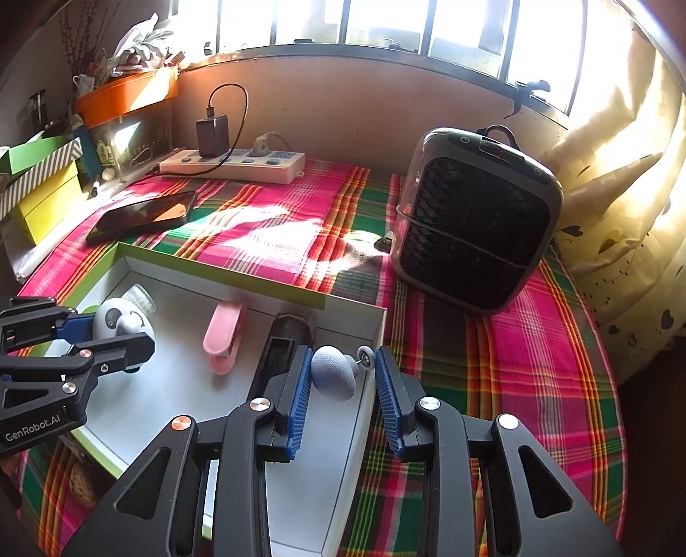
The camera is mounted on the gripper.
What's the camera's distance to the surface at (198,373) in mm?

147 mm

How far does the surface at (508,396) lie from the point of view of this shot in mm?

156 mm

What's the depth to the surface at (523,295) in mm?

236 mm

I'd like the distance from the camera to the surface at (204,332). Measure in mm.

168 mm

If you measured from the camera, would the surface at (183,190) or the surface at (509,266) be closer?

The surface at (509,266)

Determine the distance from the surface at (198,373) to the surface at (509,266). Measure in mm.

223 mm

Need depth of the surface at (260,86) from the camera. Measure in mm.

380 mm

